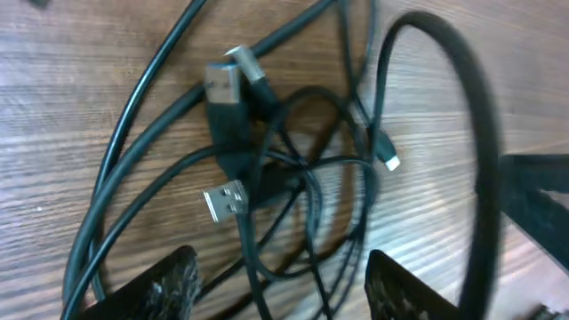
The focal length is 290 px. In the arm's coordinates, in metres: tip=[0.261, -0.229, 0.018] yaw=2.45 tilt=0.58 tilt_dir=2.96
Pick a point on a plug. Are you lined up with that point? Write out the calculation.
Plug: at (225, 200)
Going straight down, the gripper lands at: (248, 231)
Offset right in the image ~ -0.014 m
Offset up in the image ~ 0.018 m
Image right, in the arm's axes = (cos(yaw), sin(yaw)) = (cos(2.45), sin(2.45)) = (-0.770, 0.638)
Image up, in the arm's axes = (-sin(yaw), cos(yaw)) = (-0.638, -0.770)
Move = offset right * image right + offset up * image up = -0.014 * (-0.770, 0.638) + 0.018 * (-0.638, -0.770) = (-0.001, -0.023) m
Target = tip + move = (0.261, -0.229) + (-0.001, -0.023) = (0.260, -0.252) m
Distance to move = sqrt((-0.001)**2 + (-0.023)**2) = 0.023 m
Lined up (within 0.02 m)? 0.023 >= 0.02, so no
